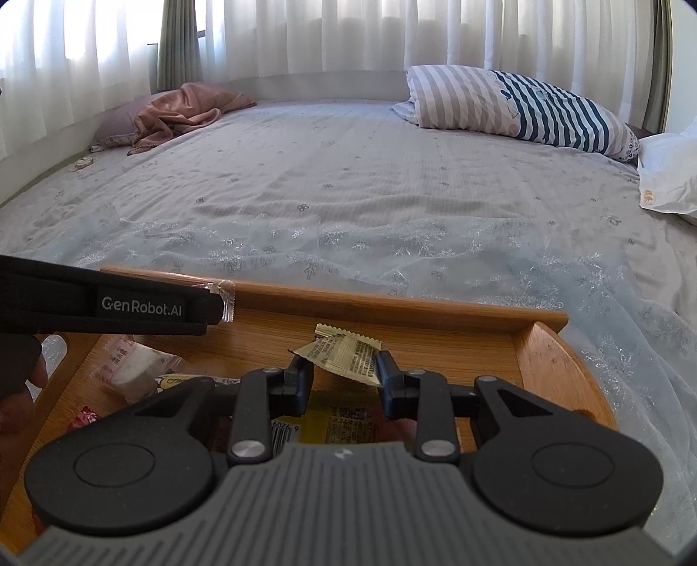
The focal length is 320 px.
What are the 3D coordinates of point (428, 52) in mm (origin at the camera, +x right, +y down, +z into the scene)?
(347, -948, 1091)

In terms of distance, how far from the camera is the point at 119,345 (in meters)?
0.166

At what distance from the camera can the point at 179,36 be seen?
1018 mm

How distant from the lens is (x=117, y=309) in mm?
83

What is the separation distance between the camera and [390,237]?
303 mm

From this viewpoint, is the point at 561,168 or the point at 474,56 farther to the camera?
the point at 474,56

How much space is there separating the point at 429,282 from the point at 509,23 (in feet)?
4.633

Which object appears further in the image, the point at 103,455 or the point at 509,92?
the point at 509,92

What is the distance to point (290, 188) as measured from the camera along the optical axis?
1.356 ft

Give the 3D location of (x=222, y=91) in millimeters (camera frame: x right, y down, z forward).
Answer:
(-517, -787, 1135)

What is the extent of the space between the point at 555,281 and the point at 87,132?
144.5 cm

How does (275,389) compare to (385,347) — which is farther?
(385,347)

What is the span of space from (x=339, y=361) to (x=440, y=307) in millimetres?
96

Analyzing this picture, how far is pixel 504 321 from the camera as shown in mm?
196

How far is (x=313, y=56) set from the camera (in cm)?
119.1

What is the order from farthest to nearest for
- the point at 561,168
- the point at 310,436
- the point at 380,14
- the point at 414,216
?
the point at 380,14
the point at 561,168
the point at 414,216
the point at 310,436

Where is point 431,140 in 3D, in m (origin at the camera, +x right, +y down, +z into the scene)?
(0.199, -0.320, 0.693)

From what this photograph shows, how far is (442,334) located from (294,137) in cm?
63.3

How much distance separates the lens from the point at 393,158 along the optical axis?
0.557 m

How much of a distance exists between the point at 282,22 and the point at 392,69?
1.828 feet

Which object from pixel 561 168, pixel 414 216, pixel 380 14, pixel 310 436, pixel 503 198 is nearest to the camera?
pixel 310 436

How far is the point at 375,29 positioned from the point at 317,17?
26.2 centimetres

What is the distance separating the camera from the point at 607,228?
0.372 metres
